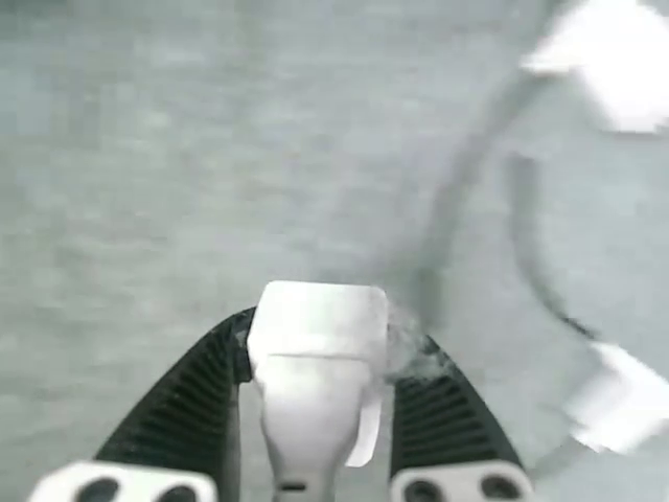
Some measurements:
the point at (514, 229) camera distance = 23.1 centimeters.
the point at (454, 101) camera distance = 19.7 centimeters.
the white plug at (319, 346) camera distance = 10.8 centimeters.
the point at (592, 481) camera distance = 32.9 centimeters.
